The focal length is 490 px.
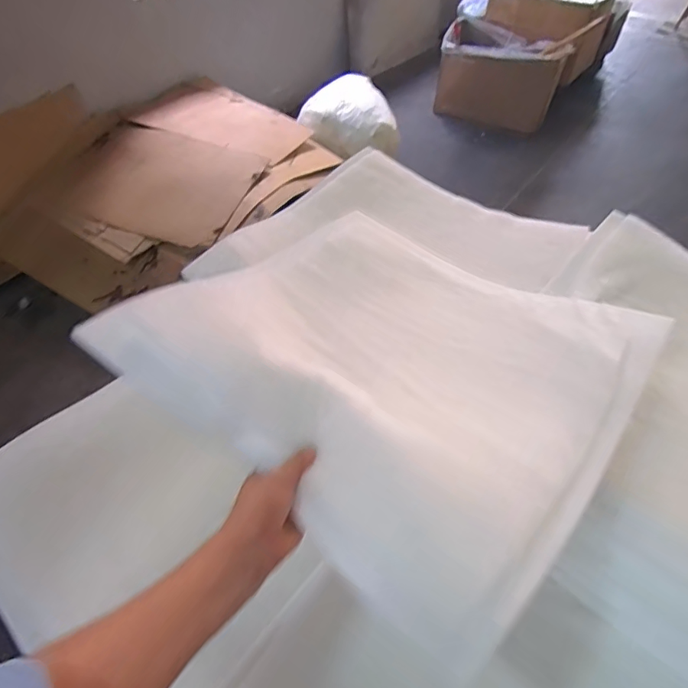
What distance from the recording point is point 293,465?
541 millimetres

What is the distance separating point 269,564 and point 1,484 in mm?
500

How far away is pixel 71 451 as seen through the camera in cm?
76.6

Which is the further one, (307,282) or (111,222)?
(111,222)

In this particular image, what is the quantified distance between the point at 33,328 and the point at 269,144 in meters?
1.439

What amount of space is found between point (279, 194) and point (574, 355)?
68.78 inches

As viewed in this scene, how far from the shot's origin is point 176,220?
207.5 centimetres

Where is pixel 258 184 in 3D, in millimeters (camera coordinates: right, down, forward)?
(-377, -699, 2093)

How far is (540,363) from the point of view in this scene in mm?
646

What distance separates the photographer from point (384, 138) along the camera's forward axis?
2.573 meters

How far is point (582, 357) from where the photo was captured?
0.637 metres

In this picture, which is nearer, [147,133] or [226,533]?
[226,533]

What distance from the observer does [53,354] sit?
7.319 ft

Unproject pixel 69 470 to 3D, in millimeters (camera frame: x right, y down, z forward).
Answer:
(-429, 196, 760)

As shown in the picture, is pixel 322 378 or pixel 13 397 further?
pixel 13 397

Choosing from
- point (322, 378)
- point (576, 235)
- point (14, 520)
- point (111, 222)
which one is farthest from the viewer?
point (111, 222)

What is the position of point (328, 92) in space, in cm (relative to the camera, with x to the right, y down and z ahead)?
(-8.6, -136.4, 258.1)

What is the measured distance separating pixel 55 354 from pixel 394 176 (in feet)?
6.239

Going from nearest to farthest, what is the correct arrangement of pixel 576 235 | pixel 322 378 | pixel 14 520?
pixel 322 378 < pixel 14 520 < pixel 576 235

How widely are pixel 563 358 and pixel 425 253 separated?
1.105 feet

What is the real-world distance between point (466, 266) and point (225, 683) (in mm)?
744

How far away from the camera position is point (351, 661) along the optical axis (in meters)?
0.617

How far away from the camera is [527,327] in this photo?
70.1 centimetres
